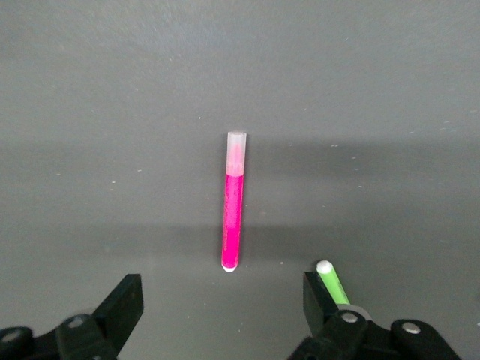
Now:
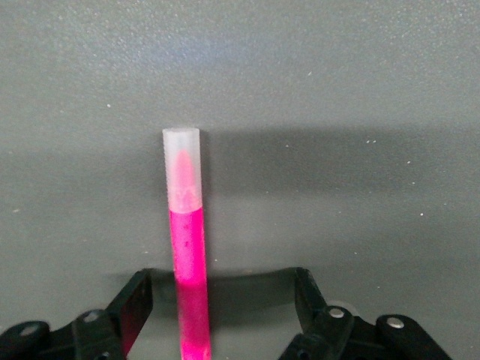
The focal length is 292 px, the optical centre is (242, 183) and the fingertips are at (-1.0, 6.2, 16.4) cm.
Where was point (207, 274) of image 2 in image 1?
[241, 221]
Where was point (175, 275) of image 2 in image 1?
[224, 214]
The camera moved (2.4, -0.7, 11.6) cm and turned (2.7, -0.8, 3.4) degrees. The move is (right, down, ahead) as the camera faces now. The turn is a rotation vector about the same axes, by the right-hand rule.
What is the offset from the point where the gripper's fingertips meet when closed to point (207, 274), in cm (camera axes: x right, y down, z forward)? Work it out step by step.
Match in image 1: (241, 221)
Lens distortion: small
With the camera's turn undone = (241, 221) rotated by (-2.7, 0.8, -3.4) degrees = (248, 235)
Shift in x = 248 - 207 = 41 px
Pixels from centre = 248 - 242 = 6 px
Depth = (focal length * move right - pixels from centre * move ahead) / shift = (292 * 2.4 - 6 * 11.6) / 41 = (700.8 - 69.6) / 41 = 631.2 / 41 = 15.4 cm
Right of the camera = (x - centre x) * depth / focal length = (207 - 242) * 15.4 / 292 = -1.8 cm
Down from the camera = (y - centre y) * depth / focal length = (274 - 183) * 15.4 / 292 = 4.8 cm
From the fingertips = (right, down, depth) - fingertips = (-1.8, 4.8, 15.4) - (-1.0, 6.2, 16.4) = (-0.8, -1.4, -1.0) cm
Would the fingertips close on that exact spot? maybe
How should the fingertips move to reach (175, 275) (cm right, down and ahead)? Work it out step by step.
Match in image 1: (224, 214)
Lens distortion: small
With the camera's turn undone = (224, 214) rotated by (-2.7, 0.8, -3.4) degrees = (230, 229)
Shift in x = 230 - 175 = 55 px
Pixels from centre = 230 - 242 = -12 px
Depth = (focal length * move right - pixels from centre * move ahead) / shift = (292 * 2.4 - (-12) * 11.6) / 55 = (700.8 - (-139.2)) / 55 = 840 / 55 = 15.3 cm
Right of the camera = (x - centre x) * depth / focal length = (175 - 242) * 15.3 / 292 = -3.5 cm
Down from the camera = (y - centre y) * depth / focal length = (275 - 183) * 15.3 / 292 = 4.8 cm
From the fingertips = (right, down, depth) - fingertips = (-3.5, 4.8, 15.3) - (-1.0, 6.2, 16.4) = (-2.5, -1.4, -1.1) cm
Would the fingertips close on that exact spot? maybe
